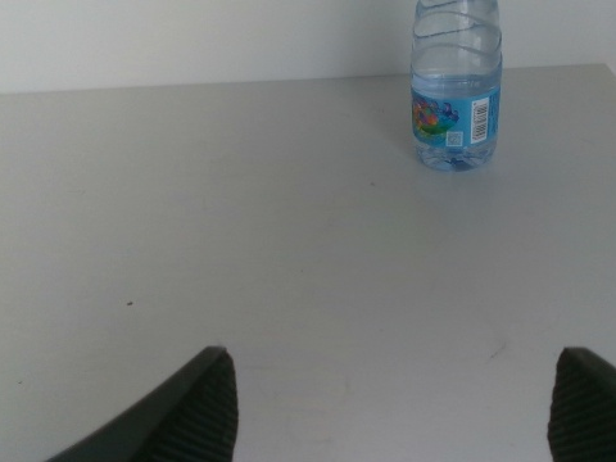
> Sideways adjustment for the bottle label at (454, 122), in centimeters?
My estimate is 5.9 cm right.
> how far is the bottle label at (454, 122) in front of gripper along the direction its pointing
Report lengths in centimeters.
Estimated 33.1 cm.
